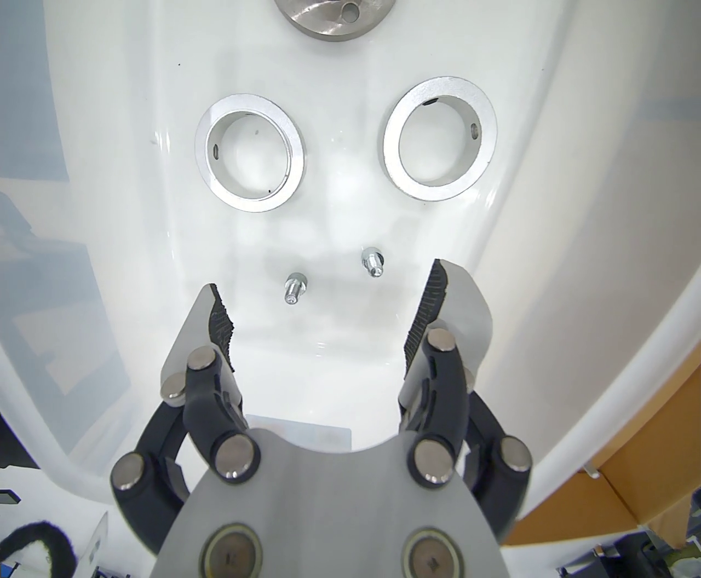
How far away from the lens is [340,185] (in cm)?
13.6

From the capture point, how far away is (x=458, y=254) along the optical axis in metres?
0.151

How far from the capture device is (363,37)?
10.7 centimetres

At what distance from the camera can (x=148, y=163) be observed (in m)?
0.133

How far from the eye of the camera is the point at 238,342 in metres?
0.189

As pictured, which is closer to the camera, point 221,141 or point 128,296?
point 221,141

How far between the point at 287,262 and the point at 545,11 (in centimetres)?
17.0

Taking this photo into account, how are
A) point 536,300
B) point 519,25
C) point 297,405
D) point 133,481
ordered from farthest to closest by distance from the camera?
point 297,405
point 536,300
point 519,25
point 133,481

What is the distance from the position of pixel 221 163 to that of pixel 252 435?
123 mm

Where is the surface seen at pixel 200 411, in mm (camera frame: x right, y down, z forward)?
(-37, 35, 70)

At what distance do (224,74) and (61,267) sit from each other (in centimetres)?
16.2

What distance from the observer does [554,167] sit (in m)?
0.127

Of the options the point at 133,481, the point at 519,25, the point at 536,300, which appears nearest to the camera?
the point at 133,481

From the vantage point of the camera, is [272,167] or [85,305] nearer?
[272,167]

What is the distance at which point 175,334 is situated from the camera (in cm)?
18.7

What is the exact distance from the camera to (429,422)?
65mm

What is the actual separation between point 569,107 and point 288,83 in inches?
5.25

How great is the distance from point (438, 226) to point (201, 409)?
134mm

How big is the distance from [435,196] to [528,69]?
0.228 ft

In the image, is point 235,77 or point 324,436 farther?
point 324,436

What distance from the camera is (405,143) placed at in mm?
125

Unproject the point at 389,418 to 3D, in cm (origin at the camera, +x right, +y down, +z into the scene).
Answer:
(4.4, 12.2, 22.6)

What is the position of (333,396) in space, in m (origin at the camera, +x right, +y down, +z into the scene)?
(-0.004, 0.095, 0.213)
